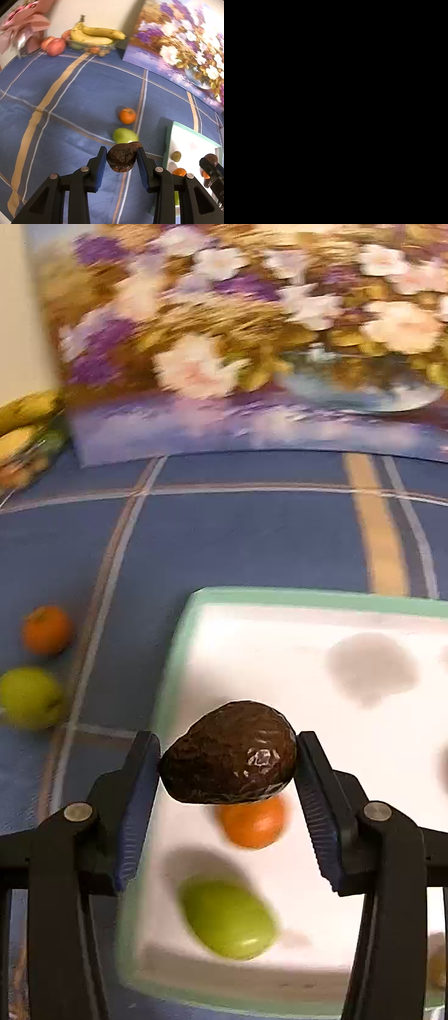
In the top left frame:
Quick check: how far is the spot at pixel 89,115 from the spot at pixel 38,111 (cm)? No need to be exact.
13
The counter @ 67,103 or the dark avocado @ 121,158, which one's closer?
dark avocado
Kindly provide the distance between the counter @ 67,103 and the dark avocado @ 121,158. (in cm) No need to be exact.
19
